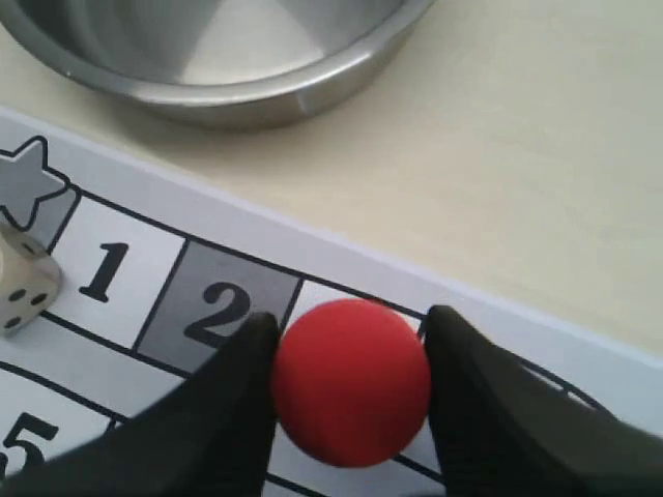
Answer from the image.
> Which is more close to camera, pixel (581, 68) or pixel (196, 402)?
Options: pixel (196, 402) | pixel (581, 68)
pixel (196, 402)
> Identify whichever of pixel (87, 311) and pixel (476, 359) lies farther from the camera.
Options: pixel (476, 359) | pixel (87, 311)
pixel (87, 311)
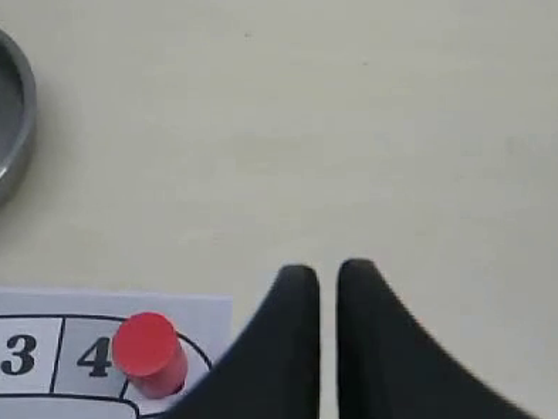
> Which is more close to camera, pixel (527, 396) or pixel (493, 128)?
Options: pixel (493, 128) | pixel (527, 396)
pixel (527, 396)
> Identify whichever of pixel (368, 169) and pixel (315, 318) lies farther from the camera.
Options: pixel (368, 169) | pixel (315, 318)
pixel (368, 169)
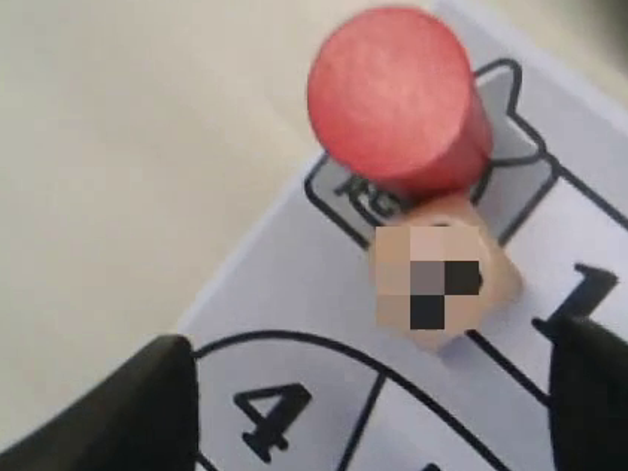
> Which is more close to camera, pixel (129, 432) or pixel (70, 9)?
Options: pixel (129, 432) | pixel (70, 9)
pixel (129, 432)
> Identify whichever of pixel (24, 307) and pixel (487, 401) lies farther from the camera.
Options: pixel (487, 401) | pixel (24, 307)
pixel (24, 307)
